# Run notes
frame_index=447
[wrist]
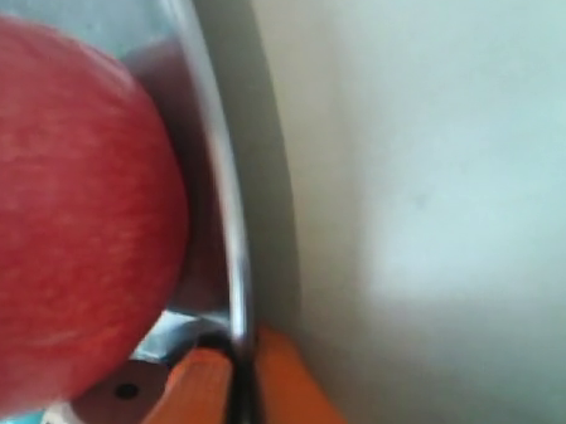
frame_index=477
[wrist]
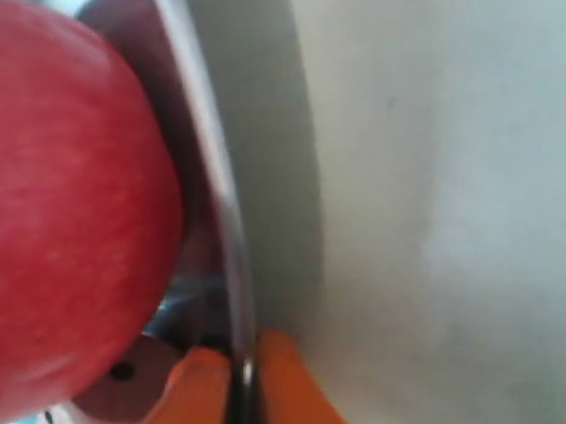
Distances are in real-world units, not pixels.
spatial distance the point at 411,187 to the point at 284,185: 3.0 cm
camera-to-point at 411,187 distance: 11.0 cm
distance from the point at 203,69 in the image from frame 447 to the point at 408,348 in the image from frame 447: 5.9 cm
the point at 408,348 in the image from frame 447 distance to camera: 10.0 cm
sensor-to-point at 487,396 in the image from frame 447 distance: 9.2 cm
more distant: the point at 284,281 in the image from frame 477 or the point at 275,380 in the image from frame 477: the point at 284,281 in the image from frame 477
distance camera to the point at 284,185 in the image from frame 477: 13.0 cm
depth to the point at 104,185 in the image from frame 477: 9.6 cm
